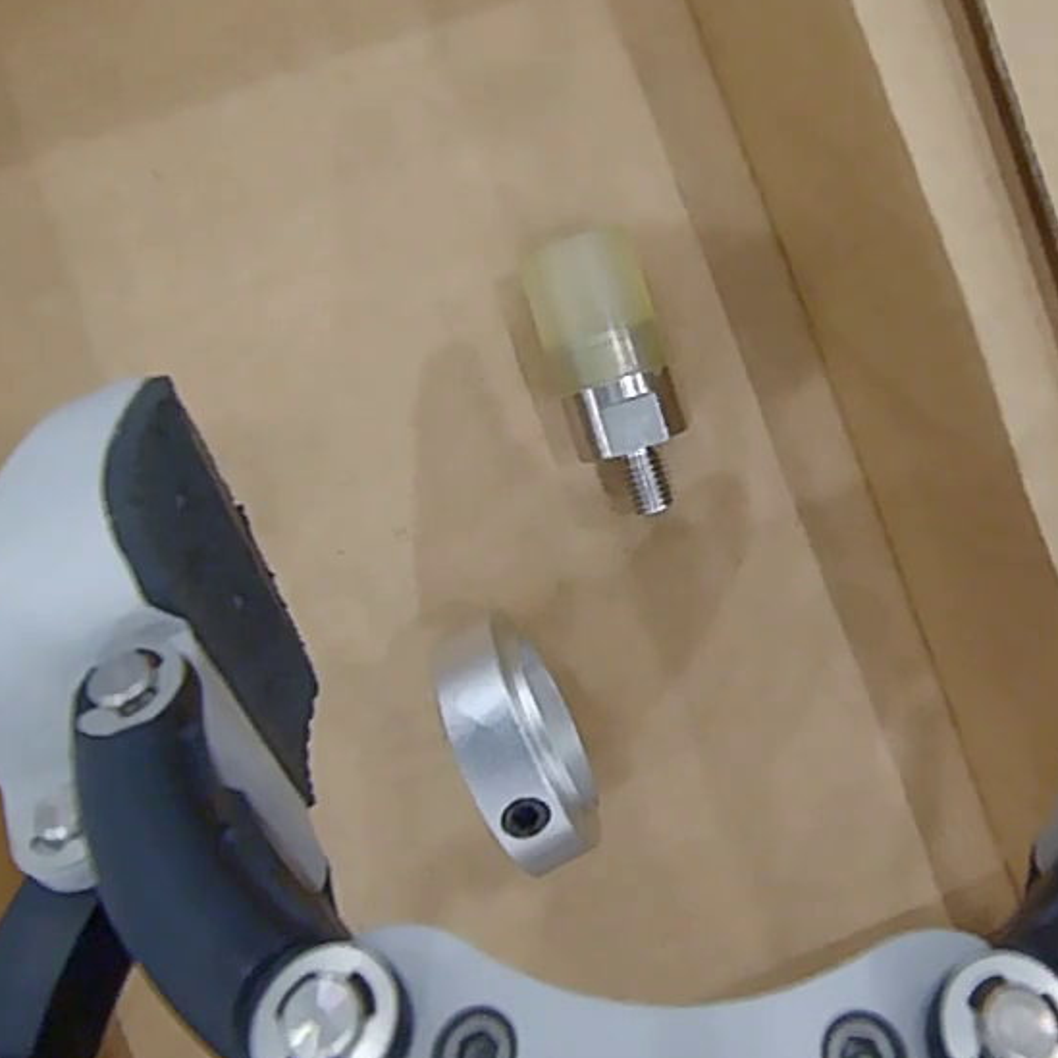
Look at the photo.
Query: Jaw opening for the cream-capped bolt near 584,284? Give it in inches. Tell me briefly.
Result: In reality, the cream-capped bolt near 584,284 is 0.9 in wide.
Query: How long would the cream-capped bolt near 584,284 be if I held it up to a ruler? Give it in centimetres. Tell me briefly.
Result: The real-world length of the cream-capped bolt near 584,284 comes to approximately 6.2 cm.
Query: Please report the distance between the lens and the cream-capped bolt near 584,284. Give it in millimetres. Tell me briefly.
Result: The z-distance from the camera to the cream-capped bolt near 584,284 is 192 mm.
